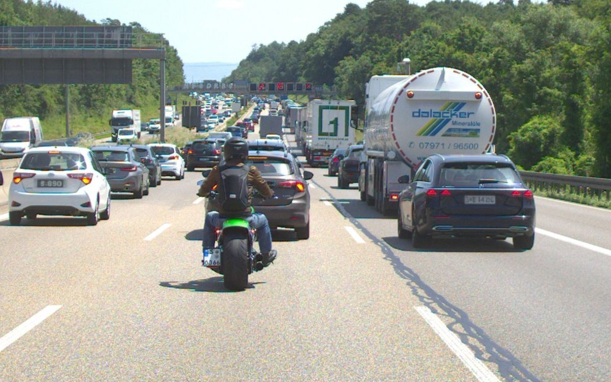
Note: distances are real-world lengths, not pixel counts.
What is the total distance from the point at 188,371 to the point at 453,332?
3.37 m

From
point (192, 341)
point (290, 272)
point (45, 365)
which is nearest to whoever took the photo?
point (45, 365)

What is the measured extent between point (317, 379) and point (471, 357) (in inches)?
67.2

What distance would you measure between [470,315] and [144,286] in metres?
4.23

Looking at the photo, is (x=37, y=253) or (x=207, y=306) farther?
(x=37, y=253)

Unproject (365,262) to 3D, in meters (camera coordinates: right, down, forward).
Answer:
(0.81, 0.96, 24.15)

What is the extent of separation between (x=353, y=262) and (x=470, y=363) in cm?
1133

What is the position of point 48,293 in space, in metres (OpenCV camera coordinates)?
(-2.62, 1.04, 18.30)

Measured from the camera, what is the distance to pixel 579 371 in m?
12.5

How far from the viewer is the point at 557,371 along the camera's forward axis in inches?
494

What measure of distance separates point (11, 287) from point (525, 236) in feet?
35.6

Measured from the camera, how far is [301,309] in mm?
16995

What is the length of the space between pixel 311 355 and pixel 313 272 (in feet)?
28.4

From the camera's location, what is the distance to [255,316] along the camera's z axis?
1631 centimetres

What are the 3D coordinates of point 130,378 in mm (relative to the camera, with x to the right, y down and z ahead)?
(-1157, 1222, 11827)

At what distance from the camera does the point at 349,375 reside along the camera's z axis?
12.1m

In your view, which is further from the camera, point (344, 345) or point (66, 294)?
point (66, 294)

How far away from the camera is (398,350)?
13753mm

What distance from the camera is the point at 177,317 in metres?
16.1

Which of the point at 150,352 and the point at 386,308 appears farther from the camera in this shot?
the point at 386,308

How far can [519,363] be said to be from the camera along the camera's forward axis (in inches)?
504

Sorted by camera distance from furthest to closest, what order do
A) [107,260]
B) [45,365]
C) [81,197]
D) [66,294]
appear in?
[81,197], [107,260], [66,294], [45,365]

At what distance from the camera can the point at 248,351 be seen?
1348 cm
